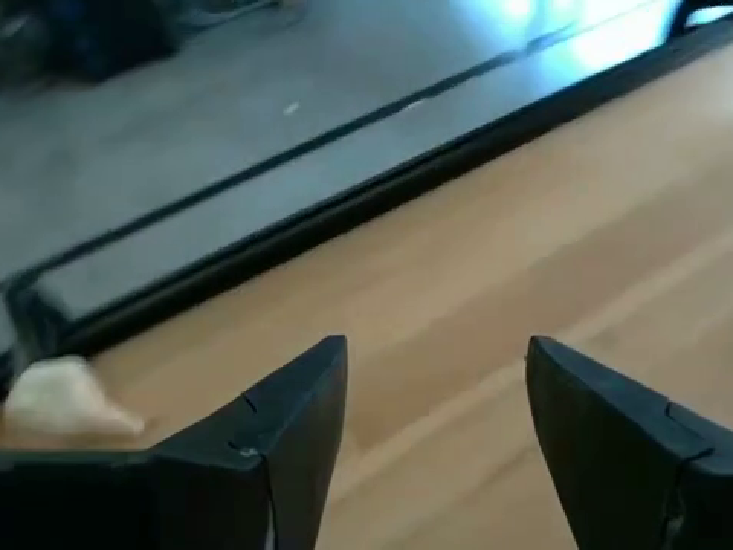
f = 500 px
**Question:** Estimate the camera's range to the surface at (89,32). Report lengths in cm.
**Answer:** approximately 234.5 cm

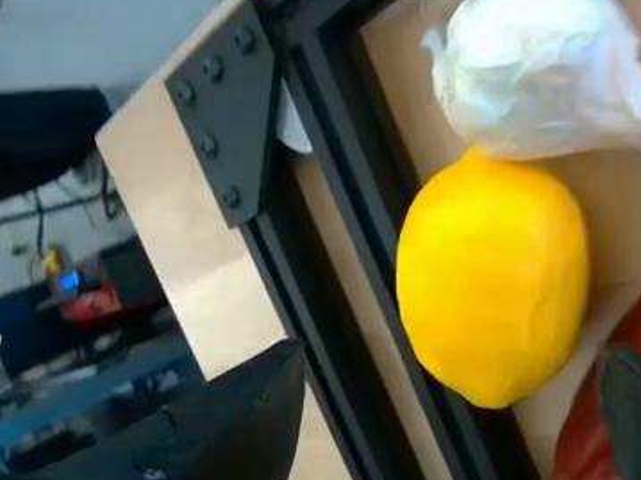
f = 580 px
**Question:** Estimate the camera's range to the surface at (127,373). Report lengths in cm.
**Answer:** approximately 150.0 cm

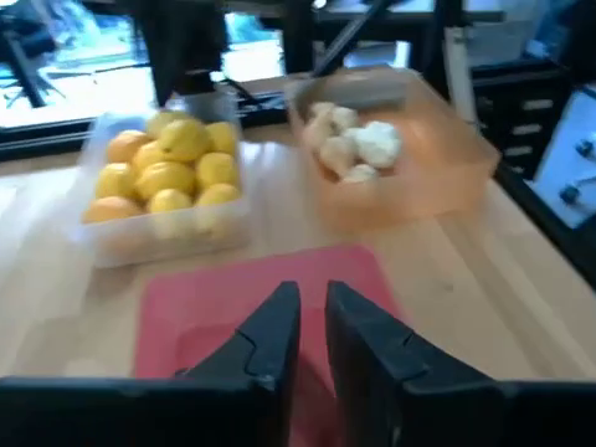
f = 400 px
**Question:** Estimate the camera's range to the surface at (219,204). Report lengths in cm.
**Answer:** approximately 38.8 cm

